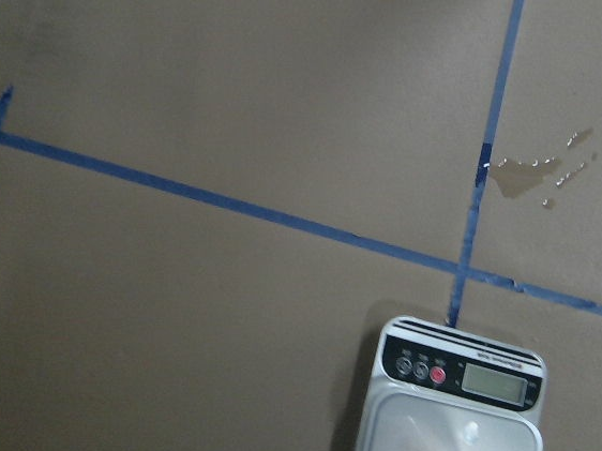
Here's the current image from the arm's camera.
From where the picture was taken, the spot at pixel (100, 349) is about 391 millimeters away.
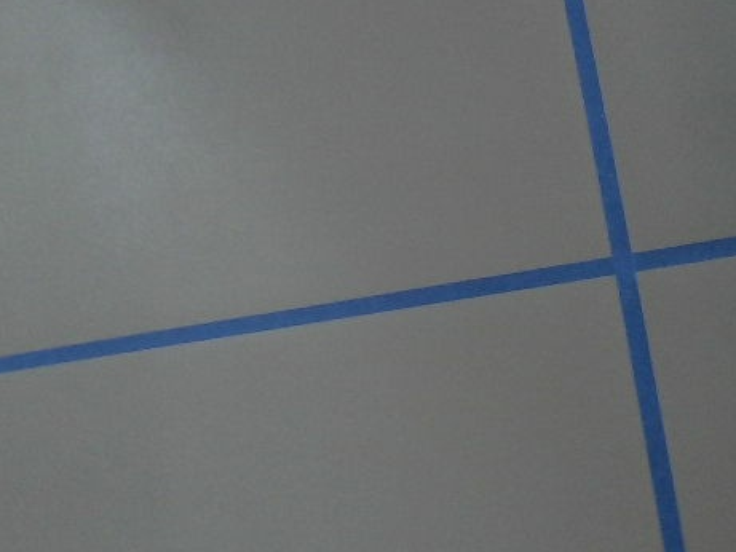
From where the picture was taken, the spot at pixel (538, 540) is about 372 millimeters away.
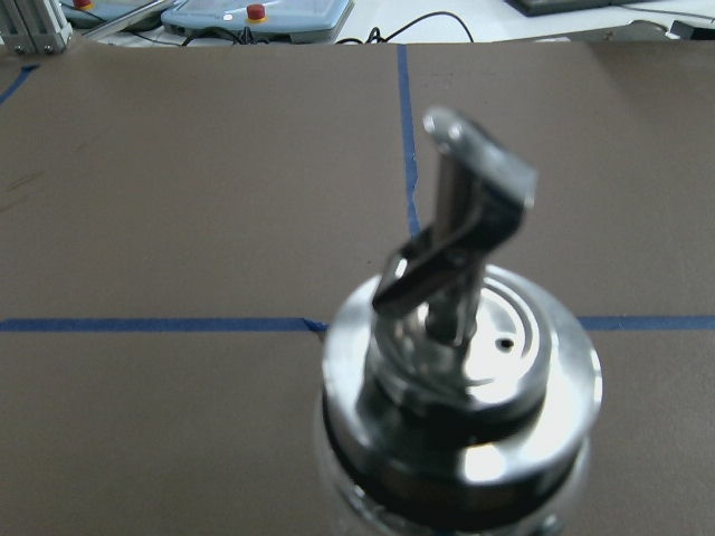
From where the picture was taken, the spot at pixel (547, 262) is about 342 millimeters away.
